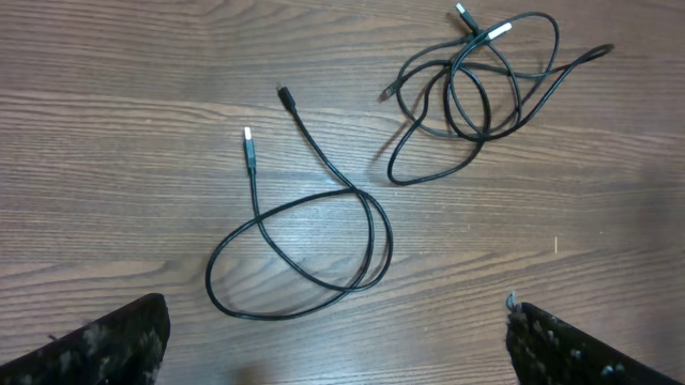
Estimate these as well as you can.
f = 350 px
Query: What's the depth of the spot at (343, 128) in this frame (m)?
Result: About 0.392m
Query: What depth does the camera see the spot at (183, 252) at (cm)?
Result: About 34.0cm
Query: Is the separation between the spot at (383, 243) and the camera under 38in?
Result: Yes
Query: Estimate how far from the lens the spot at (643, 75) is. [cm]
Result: About 50.7cm
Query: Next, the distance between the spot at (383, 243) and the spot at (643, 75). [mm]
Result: About 474mm
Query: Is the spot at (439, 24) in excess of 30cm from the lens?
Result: Yes
